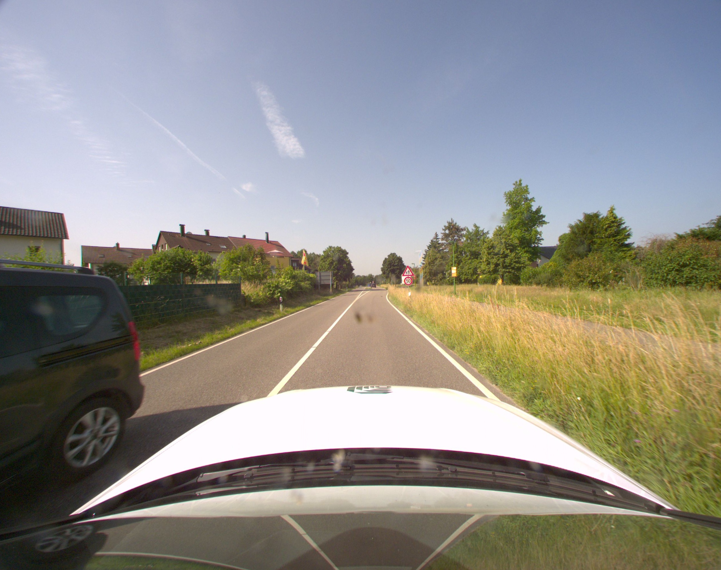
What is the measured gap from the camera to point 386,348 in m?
6.28

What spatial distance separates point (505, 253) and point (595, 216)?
38.3 feet

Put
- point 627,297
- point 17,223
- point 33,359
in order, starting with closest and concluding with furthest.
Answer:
point 33,359 → point 627,297 → point 17,223

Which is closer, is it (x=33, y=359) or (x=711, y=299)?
(x=33, y=359)

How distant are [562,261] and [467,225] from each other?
1975 cm

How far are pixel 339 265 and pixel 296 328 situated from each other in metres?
54.9

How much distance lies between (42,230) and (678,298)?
164 ft

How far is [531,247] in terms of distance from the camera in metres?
44.7

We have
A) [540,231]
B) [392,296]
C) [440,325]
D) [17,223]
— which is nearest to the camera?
[440,325]

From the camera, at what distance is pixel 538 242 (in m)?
47.7

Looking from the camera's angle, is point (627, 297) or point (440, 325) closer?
point (440, 325)

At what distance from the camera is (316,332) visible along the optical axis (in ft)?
28.8

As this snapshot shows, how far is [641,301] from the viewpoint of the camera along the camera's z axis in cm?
951

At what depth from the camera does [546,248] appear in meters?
52.9

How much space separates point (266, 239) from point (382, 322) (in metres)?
53.2

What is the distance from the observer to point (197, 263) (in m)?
29.7

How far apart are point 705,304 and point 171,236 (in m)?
56.2

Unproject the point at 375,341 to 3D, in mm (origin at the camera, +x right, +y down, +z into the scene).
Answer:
(261, 1518, 7101)

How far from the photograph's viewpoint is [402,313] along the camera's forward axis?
13.6 meters

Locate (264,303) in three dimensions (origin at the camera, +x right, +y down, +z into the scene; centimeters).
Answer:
(-675, 132, 1796)

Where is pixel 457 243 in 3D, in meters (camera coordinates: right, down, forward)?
(22.33, -9.48, 65.12)

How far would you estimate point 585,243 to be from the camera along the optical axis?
32.0 meters

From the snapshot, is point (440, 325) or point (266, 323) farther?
point (266, 323)
